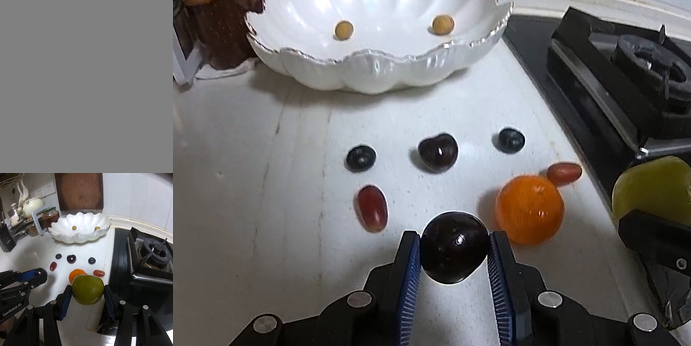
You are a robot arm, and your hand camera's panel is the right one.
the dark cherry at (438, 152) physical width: 2.8 centimetres.
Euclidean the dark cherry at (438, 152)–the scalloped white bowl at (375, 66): 7.8 centimetres.
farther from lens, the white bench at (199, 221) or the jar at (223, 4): The jar.
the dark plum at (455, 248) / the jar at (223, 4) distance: 34.4 centimetres.
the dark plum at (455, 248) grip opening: 2.9 centimetres.
